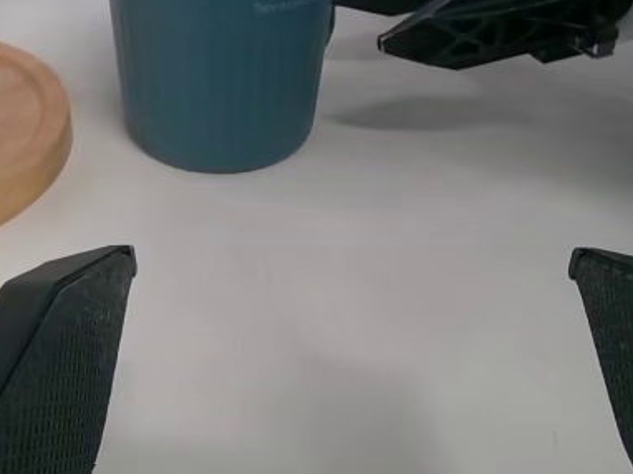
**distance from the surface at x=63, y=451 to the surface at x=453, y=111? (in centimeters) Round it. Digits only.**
24

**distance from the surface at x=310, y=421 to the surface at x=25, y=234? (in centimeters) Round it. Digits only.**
11

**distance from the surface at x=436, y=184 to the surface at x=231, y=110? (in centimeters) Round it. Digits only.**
8

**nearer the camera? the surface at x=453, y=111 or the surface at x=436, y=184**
surface at x=436, y=184

